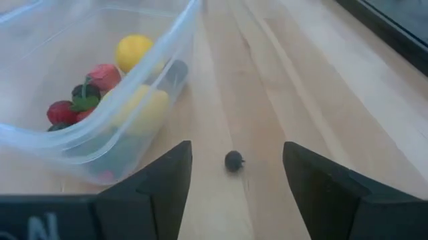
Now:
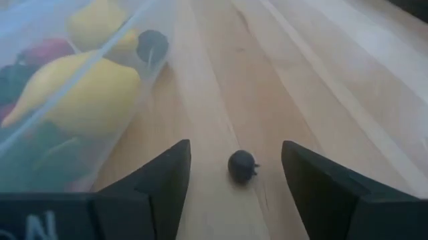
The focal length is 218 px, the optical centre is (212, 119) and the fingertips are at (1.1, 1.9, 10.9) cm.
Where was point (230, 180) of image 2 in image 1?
[224, 171]
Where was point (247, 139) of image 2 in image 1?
[240, 142]
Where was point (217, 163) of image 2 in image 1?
[217, 159]
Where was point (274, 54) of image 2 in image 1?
[268, 78]
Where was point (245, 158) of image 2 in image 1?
[236, 156]
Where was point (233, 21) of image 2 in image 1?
[239, 48]
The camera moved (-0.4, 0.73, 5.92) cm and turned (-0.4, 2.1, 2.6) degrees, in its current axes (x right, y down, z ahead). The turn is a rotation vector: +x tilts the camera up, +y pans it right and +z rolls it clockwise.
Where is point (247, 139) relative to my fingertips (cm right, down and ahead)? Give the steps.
Match in image 1: (240, 142)
Lens distortion: small, but there's too little parallax to triangulate reliably
Depth by eye ~ 13.7 cm
Right of the camera = (x - centre x) * depth / focal length = (247 - 212) * 13.7 / 218 = 2.2 cm
Down from the camera = (y - centre y) * depth / focal length = (139 - 119) * 13.7 / 218 = 1.3 cm
Offset = (right, down, depth) - fingertips = (2.2, 1.3, 13.7) - (1.1, 1.9, 10.9) = (1.1, -0.6, 2.8) cm
Is that point where the fingertips would close? no
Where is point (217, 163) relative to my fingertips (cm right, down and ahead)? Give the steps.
Match in image 1: (217, 159)
Lens distortion: small
With the camera's turn undone = (217, 159) rotated by (0.4, -2.1, -2.6) degrees = (211, 157)
Shift in x = 211 - 217 = -6 px, too small to triangulate
Depth by eye ~ 12.5 cm
Right of the camera = (x - centre x) * depth / focal length = (217 - 212) * 12.5 / 218 = 0.3 cm
Down from the camera = (y - centre y) * depth / focal length = (163 - 119) * 12.5 / 218 = 2.5 cm
Offset = (right, down, depth) - fingertips = (0.3, 2.5, 12.5) - (1.1, 1.9, 10.9) = (-0.8, 0.6, 1.6) cm
Is that point where the fingertips would close? maybe
